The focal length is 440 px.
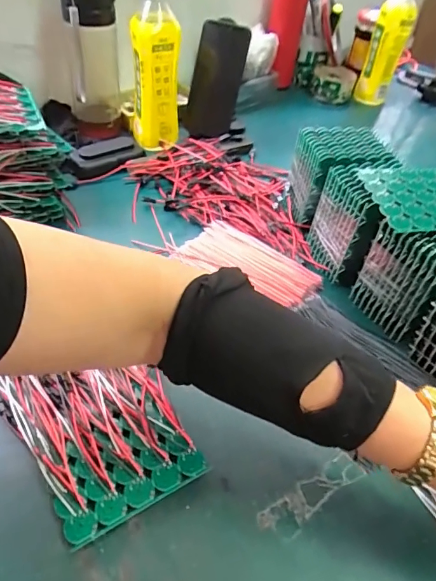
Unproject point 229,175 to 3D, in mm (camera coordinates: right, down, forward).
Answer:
(15, -159, 612)

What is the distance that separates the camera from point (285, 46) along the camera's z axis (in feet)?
2.689

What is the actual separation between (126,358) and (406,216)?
29.1 cm

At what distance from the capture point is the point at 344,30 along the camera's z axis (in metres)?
1.011

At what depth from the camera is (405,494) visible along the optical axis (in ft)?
1.114

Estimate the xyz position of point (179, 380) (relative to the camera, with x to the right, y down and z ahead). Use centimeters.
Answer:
(-2.6, 6.0, 29.2)

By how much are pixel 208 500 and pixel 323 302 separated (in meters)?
0.235

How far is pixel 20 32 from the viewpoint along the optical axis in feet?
2.205

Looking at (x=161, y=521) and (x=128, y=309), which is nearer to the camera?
(x=128, y=309)

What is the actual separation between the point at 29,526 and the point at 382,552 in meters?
0.245

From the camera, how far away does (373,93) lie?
884 millimetres

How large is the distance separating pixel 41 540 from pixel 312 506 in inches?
7.54

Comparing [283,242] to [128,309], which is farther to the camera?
[283,242]

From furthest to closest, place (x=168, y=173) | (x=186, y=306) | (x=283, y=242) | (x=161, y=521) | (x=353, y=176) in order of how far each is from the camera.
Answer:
(x=168, y=173), (x=283, y=242), (x=353, y=176), (x=161, y=521), (x=186, y=306)

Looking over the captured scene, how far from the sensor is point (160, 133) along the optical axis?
689 mm

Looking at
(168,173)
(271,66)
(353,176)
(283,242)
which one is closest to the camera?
(353,176)

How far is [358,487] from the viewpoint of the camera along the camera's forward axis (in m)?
0.341

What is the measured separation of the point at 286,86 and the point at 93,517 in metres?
0.844

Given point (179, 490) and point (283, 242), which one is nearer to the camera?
point (179, 490)

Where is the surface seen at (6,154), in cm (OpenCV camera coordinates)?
(-23.7, -15.3, 49.4)

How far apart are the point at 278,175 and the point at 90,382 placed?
448 millimetres

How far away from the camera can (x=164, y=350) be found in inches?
10.96

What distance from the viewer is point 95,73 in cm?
72.9
